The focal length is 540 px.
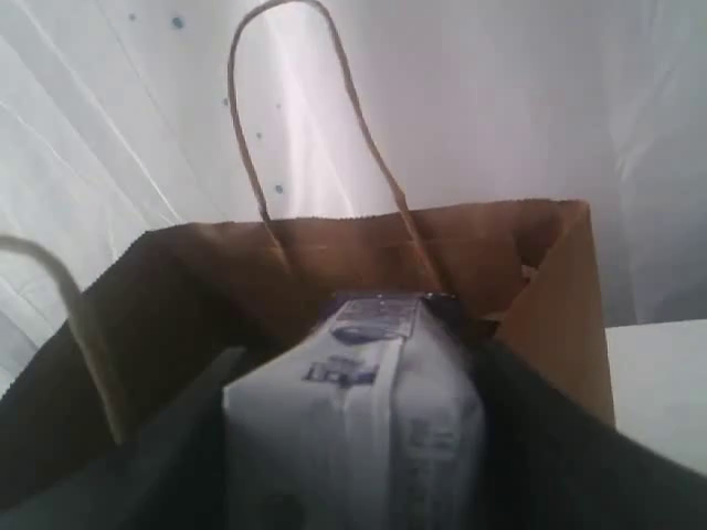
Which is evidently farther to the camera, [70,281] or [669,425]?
[70,281]

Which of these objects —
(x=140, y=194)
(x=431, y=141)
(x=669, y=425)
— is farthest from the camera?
(x=140, y=194)

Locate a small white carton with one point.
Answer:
(365, 420)

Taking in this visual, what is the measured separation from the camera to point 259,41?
0.470 meters

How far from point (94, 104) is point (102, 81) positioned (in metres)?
0.032

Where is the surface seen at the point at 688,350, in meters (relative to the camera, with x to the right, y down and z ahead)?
(0.260, 0.084, 0.424)

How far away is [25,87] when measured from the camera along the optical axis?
1.829 ft

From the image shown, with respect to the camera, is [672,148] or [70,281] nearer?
[672,148]

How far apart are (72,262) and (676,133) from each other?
0.709 meters

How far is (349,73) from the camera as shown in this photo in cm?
46.7

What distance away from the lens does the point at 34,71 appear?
0.541m

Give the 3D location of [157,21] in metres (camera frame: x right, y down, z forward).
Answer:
(-0.170, -0.193, 0.480)

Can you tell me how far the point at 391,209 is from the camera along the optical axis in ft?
1.808

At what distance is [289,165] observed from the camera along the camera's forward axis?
1.796ft

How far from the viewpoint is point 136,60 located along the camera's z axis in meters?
0.510

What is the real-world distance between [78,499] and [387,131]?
45.4 cm

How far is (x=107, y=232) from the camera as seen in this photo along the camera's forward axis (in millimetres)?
679

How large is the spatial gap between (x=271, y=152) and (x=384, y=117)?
126 mm
